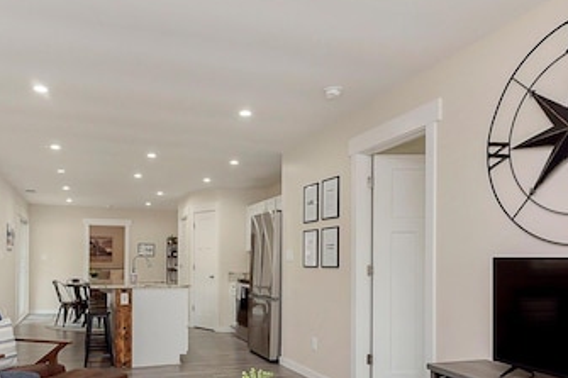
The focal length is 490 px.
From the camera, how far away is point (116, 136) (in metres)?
4.91

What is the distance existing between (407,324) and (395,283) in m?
0.37

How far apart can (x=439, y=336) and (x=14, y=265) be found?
24.9ft

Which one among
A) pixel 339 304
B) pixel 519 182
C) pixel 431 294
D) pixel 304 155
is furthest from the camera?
pixel 304 155

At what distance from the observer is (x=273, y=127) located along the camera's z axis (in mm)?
4850

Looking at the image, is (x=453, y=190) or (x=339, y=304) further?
(x=339, y=304)

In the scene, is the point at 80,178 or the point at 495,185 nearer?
the point at 495,185

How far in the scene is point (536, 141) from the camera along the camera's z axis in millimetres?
2751

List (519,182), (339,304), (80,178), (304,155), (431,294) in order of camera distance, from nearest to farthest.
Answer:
(519,182) < (431,294) < (339,304) < (304,155) < (80,178)

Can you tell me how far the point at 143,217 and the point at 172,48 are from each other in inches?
352

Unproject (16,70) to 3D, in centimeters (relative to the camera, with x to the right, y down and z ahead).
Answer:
(-181, -79, 324)

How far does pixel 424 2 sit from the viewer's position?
2.73 meters

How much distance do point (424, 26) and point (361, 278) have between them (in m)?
2.13

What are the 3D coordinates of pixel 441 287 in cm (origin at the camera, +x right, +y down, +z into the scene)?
(103, 67, 330)

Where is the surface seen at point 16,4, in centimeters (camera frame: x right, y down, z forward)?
(-137, -93, 248)

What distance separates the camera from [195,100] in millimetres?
3953

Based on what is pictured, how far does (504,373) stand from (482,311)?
51cm

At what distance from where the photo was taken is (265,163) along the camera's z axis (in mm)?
6519

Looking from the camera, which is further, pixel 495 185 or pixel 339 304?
pixel 339 304

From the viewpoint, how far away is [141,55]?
3.11 meters

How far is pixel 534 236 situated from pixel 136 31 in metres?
2.43

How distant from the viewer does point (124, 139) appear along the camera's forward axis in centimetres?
505

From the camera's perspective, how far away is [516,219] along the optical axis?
9.24 ft
